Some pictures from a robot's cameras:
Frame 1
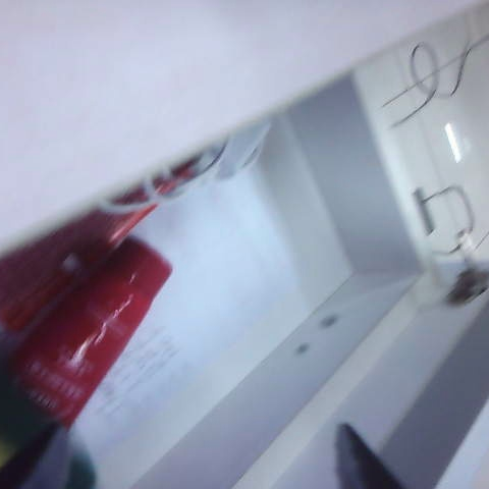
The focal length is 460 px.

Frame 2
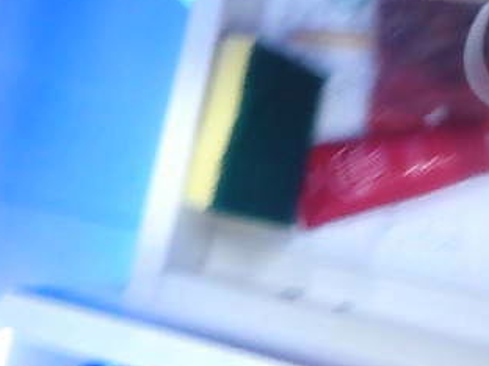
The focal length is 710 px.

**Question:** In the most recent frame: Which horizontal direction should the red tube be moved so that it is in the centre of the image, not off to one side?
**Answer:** left

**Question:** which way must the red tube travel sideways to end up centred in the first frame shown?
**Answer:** right

